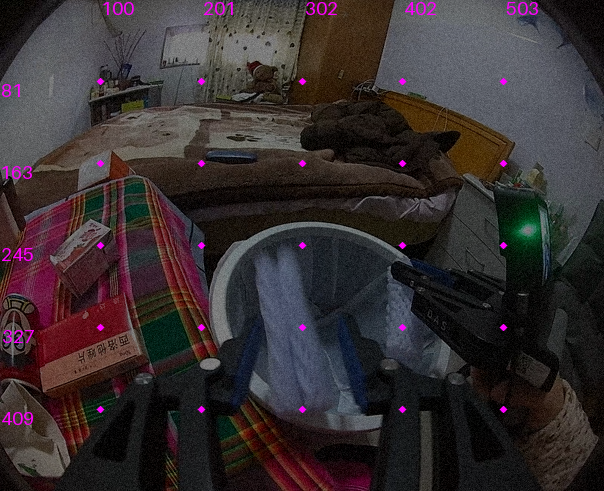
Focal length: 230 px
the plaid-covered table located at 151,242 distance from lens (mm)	219
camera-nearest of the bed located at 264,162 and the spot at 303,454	spot at 303,454
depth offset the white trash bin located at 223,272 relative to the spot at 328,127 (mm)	-493
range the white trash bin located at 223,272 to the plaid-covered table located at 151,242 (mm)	99
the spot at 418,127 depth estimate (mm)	1138
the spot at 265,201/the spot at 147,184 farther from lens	spot at 265,201
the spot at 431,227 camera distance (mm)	755
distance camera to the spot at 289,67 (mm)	1788
